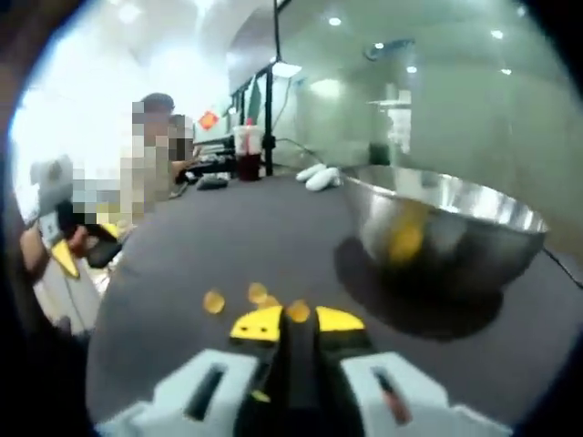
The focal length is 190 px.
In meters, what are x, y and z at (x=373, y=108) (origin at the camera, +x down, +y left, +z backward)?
(-0.432, -0.277, -0.605)

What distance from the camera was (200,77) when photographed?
214.7 cm

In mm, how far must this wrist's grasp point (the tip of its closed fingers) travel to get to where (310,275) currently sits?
42

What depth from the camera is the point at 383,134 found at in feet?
1.982

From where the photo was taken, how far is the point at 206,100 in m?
2.455

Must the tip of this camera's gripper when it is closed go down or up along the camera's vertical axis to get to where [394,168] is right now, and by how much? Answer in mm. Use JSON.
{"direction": "up", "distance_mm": 119}

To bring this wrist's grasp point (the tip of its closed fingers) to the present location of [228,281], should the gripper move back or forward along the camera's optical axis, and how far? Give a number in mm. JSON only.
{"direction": "forward", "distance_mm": 29}

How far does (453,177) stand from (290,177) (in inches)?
22.19

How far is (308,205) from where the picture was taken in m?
0.364

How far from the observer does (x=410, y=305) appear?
12.6 centimetres

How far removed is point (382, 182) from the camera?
0.196 metres

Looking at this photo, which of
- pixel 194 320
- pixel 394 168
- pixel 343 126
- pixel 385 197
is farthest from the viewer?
pixel 343 126

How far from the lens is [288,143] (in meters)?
1.253

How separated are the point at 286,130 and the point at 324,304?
1308 mm

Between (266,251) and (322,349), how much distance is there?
0.149 m

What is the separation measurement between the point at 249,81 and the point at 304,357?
96.7cm

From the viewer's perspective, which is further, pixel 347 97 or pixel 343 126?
pixel 343 126

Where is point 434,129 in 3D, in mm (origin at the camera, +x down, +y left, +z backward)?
(-276, -403, -422)

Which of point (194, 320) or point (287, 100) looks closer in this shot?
point (194, 320)

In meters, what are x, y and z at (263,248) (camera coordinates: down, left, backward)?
(0.030, 0.042, -0.214)

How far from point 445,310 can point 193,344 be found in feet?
0.628

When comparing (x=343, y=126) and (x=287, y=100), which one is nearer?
(x=343, y=126)

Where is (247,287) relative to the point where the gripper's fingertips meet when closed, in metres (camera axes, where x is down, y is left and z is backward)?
(0.001, 0.057, -0.024)

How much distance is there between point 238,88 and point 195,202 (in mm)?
773

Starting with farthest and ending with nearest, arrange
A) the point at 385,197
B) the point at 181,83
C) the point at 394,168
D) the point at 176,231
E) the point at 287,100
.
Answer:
the point at 181,83 → the point at 287,100 → the point at 176,231 → the point at 394,168 → the point at 385,197

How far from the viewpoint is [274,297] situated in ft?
0.468

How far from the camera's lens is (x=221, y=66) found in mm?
2193
